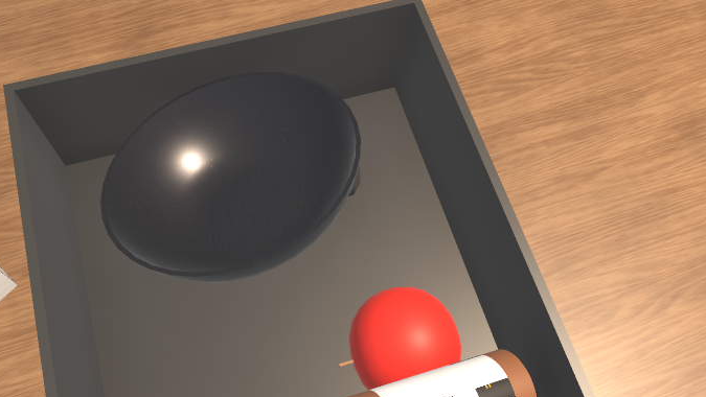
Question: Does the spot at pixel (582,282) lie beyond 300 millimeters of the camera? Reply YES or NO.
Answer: YES

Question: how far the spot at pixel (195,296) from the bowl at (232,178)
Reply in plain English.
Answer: Somewhere around 102 millimeters.

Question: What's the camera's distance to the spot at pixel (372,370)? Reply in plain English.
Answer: Roughly 467 millimeters.

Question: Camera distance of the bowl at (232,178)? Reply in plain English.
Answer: The bowl at (232,178) sits about 508 millimeters away.

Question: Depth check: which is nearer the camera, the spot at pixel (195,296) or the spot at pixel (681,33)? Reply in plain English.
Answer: Pretty sure it's the spot at pixel (195,296).

